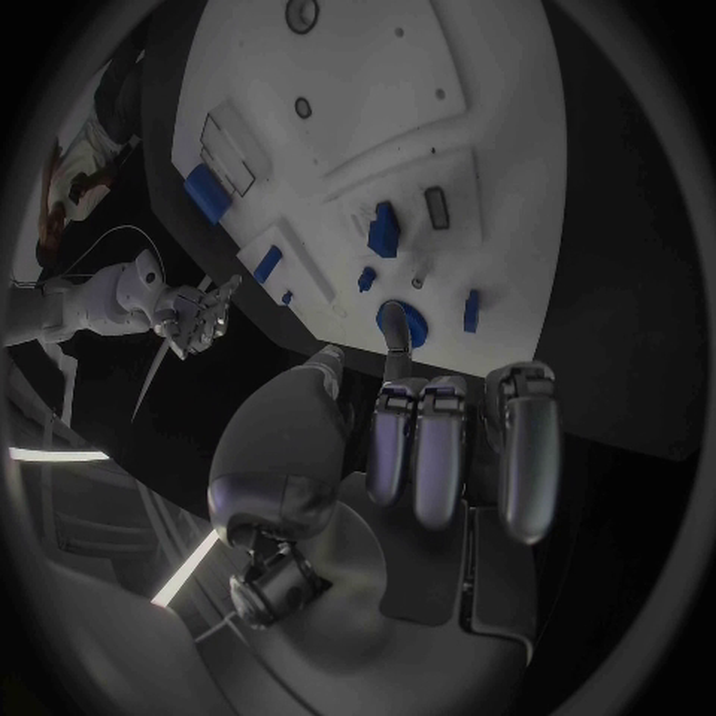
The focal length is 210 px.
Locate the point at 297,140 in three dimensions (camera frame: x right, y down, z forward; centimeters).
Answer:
(-4.4, -12.2, 10.7)

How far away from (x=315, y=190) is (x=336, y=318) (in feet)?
0.585

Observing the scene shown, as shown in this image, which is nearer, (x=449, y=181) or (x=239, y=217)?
(x=449, y=181)

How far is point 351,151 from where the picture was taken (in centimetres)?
10.2

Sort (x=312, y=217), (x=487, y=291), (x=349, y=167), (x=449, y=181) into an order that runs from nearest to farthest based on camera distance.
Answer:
(x=449, y=181)
(x=349, y=167)
(x=487, y=291)
(x=312, y=217)

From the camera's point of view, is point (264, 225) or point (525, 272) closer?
point (525, 272)

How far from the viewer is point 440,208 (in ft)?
0.344

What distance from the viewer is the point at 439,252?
5.52 inches

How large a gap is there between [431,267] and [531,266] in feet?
0.255

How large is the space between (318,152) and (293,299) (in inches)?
8.15

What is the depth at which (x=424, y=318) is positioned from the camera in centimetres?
20.9

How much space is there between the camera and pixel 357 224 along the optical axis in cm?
14.7

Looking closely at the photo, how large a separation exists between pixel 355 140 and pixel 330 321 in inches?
9.78

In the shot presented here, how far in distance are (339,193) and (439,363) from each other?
0.204 metres

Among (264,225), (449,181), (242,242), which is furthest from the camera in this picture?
(242,242)

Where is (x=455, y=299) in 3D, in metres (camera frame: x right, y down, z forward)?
(0.084, -0.042, 0.166)

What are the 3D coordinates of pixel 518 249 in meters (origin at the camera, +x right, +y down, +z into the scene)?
(0.102, -0.056, 0.101)

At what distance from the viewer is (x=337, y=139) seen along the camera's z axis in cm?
9.8

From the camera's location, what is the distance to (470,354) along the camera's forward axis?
211 mm

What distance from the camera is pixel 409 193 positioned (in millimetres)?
108

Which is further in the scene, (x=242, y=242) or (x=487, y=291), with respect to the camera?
(x=242, y=242)

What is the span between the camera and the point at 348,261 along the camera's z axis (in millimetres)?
200

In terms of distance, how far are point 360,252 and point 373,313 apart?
0.295 ft
